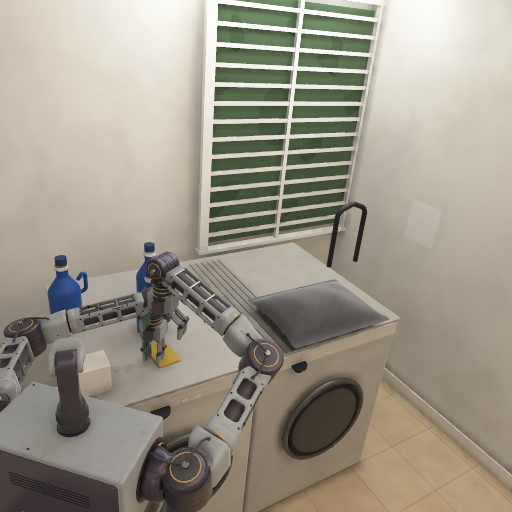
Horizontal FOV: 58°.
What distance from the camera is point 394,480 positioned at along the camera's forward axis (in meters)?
2.432

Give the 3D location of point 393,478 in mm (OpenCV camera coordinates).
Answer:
(728, 1178, 2443)

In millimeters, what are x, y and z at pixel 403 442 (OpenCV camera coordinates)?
(853, 1078, 2668)

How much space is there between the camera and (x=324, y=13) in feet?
8.286

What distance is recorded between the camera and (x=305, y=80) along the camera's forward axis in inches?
105.21

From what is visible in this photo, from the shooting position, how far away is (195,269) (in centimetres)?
233.8

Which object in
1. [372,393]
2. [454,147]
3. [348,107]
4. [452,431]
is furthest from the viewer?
[348,107]

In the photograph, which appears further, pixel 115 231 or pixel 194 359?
pixel 115 231

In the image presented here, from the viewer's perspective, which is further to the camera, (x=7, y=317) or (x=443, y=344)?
(x=443, y=344)

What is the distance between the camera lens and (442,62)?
7.964ft

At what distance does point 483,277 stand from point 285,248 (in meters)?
1.064

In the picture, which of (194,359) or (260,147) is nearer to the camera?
(194,359)

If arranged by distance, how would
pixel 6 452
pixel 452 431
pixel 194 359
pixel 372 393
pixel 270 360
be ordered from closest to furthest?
1. pixel 6 452
2. pixel 270 360
3. pixel 194 359
4. pixel 372 393
5. pixel 452 431

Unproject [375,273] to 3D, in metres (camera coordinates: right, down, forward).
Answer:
(0.806, 0.118, 3.111)

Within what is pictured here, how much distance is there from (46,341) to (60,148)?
1152 mm

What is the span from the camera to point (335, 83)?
278.6cm

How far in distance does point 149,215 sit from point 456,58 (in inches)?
71.76

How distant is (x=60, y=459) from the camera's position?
918 millimetres

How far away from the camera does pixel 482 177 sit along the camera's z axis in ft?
7.661

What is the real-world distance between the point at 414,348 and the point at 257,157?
60.73 inches

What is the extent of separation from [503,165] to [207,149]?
149.3cm

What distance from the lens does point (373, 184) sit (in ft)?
9.834

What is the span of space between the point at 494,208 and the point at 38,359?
8.530 feet
